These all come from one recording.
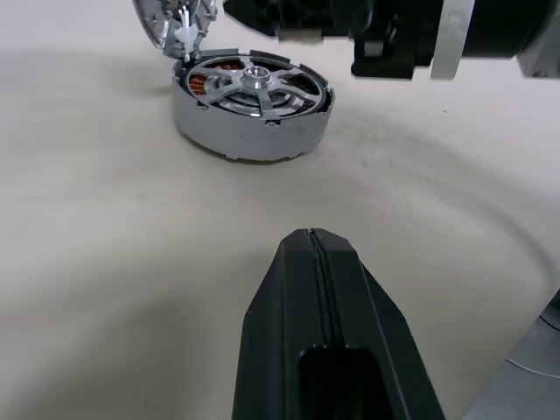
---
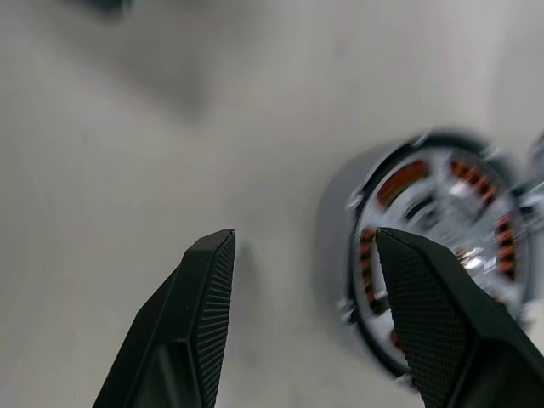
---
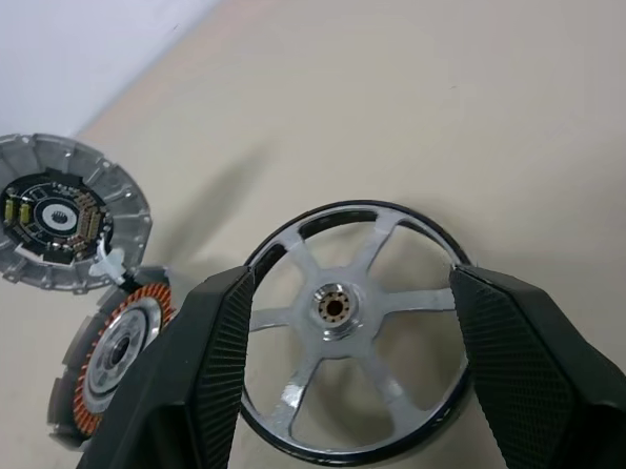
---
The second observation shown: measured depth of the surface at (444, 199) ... 13.1 cm
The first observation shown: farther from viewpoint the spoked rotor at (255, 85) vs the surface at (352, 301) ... The spoked rotor at (255, 85)
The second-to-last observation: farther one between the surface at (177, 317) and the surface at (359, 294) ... The surface at (359, 294)
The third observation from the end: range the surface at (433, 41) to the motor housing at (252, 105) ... 9.3 cm
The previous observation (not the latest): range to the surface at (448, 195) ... 13.2 cm
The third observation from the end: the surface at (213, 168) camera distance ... 18.0 cm
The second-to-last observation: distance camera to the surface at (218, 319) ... 7.5 cm
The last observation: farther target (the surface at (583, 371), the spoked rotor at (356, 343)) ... The spoked rotor at (356, 343)
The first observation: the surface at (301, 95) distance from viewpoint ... 20.6 cm
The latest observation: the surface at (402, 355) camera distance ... 12.8 cm
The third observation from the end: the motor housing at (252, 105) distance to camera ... 18.8 cm
